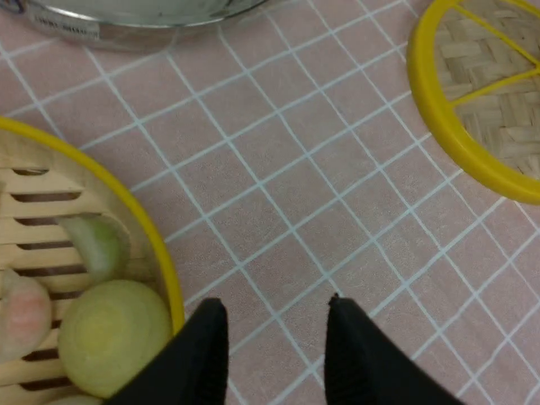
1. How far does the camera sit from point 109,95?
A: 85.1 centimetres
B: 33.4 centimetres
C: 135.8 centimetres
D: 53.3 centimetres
B: 33.4 centimetres
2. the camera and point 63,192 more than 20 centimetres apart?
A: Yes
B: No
A: Yes
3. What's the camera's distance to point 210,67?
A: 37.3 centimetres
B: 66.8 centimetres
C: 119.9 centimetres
A: 37.3 centimetres
